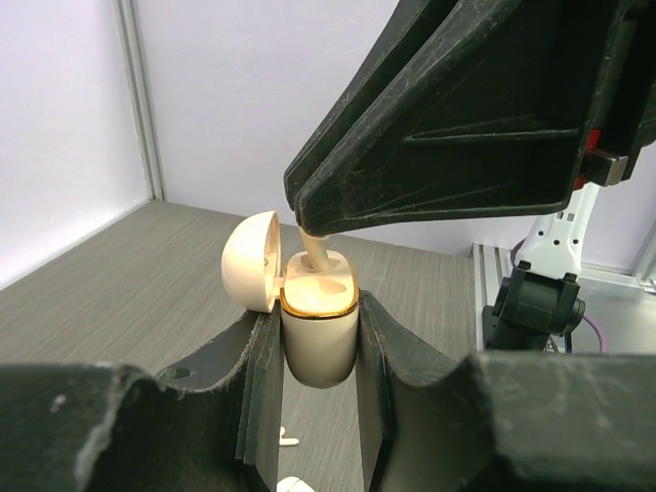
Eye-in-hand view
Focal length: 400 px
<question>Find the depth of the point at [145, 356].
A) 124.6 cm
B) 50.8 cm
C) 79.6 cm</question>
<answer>B</answer>
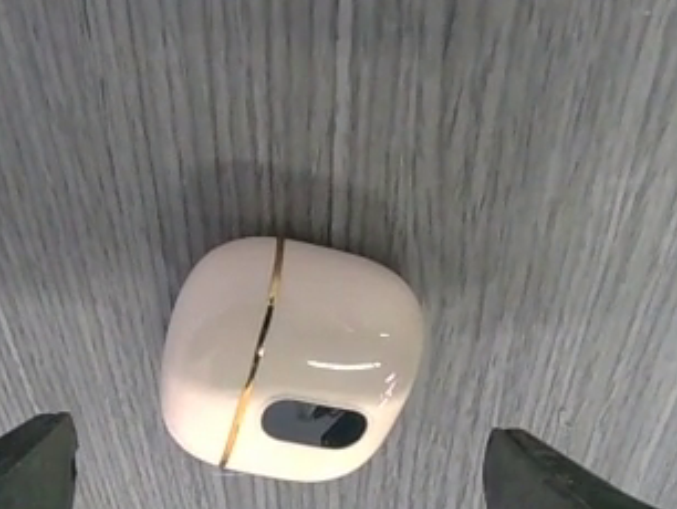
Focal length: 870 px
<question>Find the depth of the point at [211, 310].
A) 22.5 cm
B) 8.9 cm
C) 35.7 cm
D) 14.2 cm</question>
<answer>D</answer>
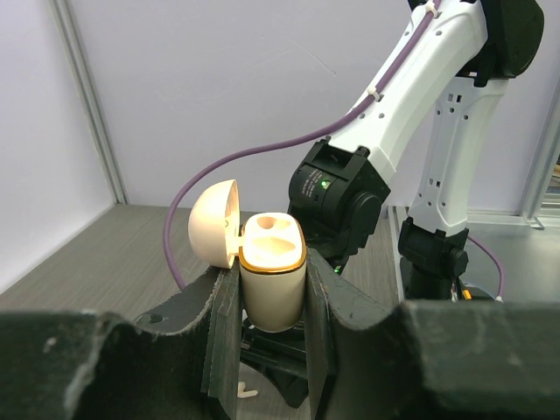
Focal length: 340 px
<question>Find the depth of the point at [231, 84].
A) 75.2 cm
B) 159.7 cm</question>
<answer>A</answer>
